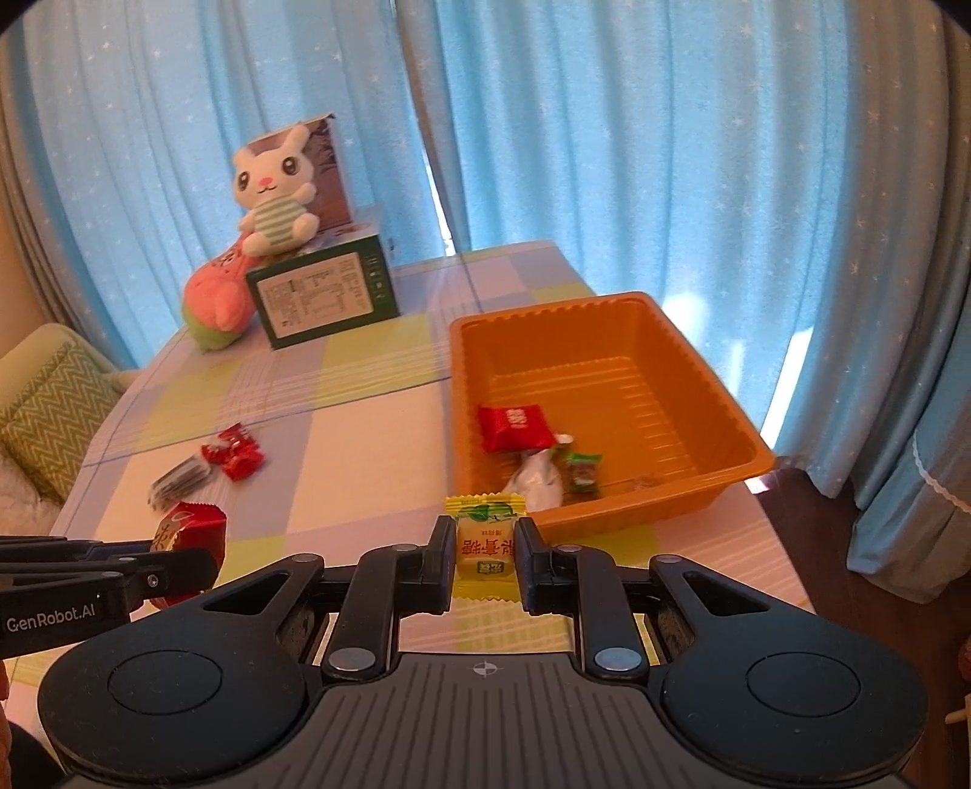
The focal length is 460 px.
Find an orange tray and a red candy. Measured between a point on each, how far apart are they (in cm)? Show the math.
Orange tray: pixel (612, 374), depth ~ 46.2 cm
Red candy: pixel (517, 428), depth ~ 36.7 cm
Gap across the image ~ 12.0 cm
Depth gap = 46.2 - 36.7 = 9.5 cm
Distance = sqrt(gap across the image**2 + depth gap**2) = sqrt(12.0**2 + 9.5**2) = 15.3 cm
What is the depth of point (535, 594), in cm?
9.3
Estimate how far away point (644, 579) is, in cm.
8.6
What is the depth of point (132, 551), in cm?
15.9
